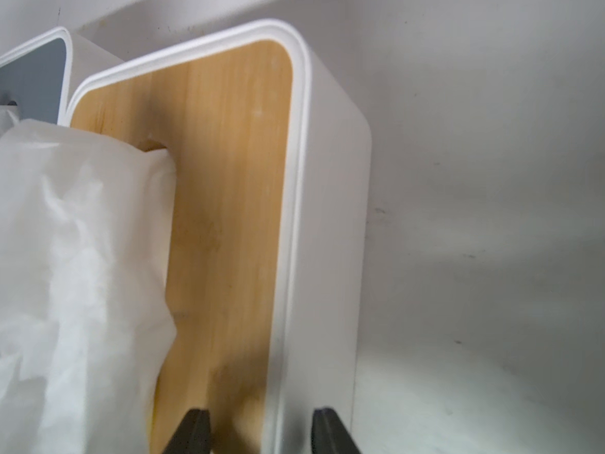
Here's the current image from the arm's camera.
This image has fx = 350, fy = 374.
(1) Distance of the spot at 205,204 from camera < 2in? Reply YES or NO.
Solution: NO
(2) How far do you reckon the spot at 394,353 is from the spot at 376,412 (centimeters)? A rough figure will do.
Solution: My estimate is 2cm.
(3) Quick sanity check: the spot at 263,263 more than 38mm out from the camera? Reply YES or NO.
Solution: YES
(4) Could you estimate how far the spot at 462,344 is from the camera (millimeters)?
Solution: Roughly 125mm.
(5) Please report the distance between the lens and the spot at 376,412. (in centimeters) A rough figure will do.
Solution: That's 13cm.
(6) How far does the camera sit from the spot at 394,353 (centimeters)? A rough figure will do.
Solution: Looks like 13cm.
